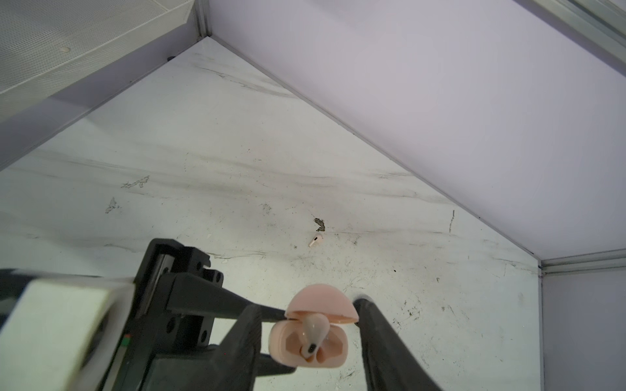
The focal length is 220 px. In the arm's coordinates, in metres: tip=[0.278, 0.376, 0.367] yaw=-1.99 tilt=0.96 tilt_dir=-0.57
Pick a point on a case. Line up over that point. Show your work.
Case: at (281, 345)
Where the gripper would land: (296, 315)
Offset right in the picture: about -0.007 m
Offset up in the picture: about -0.013 m
Picture right, in the arm's axes = (cos(yaw), sin(yaw)) = (cos(-1.99), sin(-1.99)) = (-0.407, -0.913)
Picture up, in the arm's axes = (-sin(yaw), cos(yaw)) = (0.913, -0.407)
Move = offset right * picture right + offset up * picture up = -0.007 * (-0.407, -0.913) + (-0.013) * (0.913, -0.407) = (-0.009, 0.012) m
Goal = tip + move = (0.278, 0.376) + (-0.009, 0.012) = (0.269, 0.388) m
Length of the move = sqrt((-0.009)^2 + 0.012^2) = 0.015 m
Lined up already (within 0.02 m)? 0.015 < 0.02, so yes
